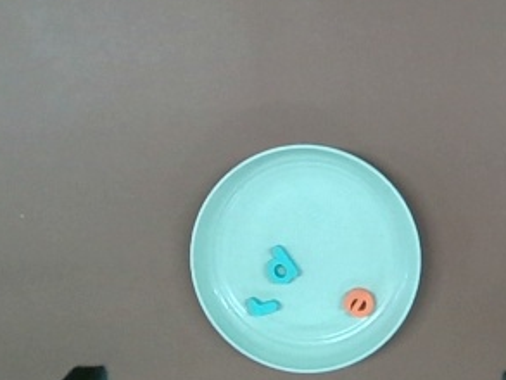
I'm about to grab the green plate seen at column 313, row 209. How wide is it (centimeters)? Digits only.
19.9
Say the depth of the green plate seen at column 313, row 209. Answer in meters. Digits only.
0.588
